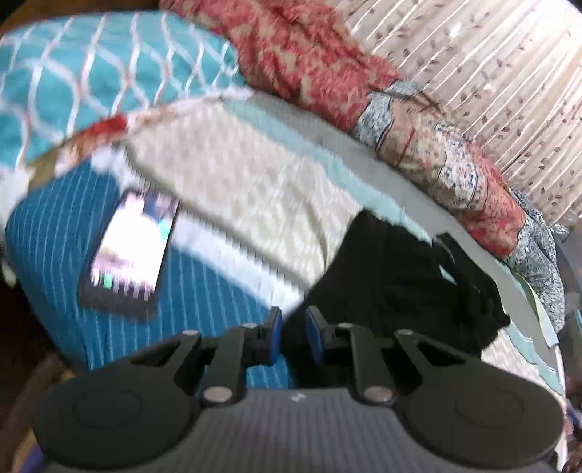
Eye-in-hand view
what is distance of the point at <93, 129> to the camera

Roughly 27.6 cm

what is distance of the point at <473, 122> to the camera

Roughly 100.9 cm

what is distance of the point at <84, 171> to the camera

Roughly 24.0 cm

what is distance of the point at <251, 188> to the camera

Roughly 35.7 cm

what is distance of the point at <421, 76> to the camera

Roughly 97.6 cm

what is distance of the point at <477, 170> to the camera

Roughly 67.0 cm

